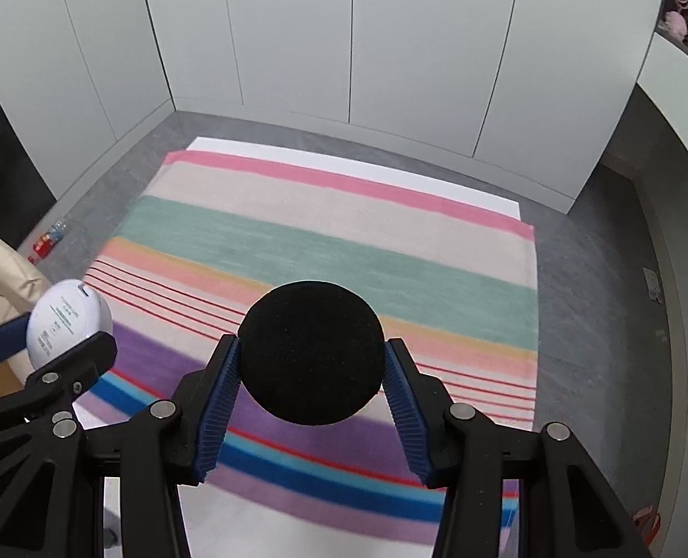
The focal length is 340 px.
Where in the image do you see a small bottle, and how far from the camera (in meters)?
(49, 239), 0.893 meters

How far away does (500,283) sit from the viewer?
0.392 meters

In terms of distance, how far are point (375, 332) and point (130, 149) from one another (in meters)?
1.572

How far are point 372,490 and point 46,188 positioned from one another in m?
1.380

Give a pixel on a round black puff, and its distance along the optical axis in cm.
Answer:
(311,352), 11.3 cm

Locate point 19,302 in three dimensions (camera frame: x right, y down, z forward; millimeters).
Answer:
(-438, 43, 309)

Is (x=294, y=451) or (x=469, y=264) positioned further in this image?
(x=469, y=264)

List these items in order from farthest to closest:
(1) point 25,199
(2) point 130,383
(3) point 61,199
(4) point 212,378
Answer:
(3) point 61,199
(1) point 25,199
(2) point 130,383
(4) point 212,378

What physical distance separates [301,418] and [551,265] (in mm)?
1144

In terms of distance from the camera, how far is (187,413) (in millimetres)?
74

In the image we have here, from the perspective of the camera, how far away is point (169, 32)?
101.5 centimetres

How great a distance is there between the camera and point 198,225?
0.417m

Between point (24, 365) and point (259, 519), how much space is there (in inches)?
16.11

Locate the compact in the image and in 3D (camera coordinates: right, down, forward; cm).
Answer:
(66, 324), at (-13.6, 2.6, 12.7)

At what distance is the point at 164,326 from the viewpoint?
33.9 centimetres

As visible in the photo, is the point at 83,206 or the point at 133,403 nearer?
the point at 133,403

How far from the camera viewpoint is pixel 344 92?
108.1cm

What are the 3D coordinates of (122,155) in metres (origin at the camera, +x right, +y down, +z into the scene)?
(-0.959, -0.533, 1.198)

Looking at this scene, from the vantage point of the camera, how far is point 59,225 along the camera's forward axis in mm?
930

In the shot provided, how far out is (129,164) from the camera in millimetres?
1166
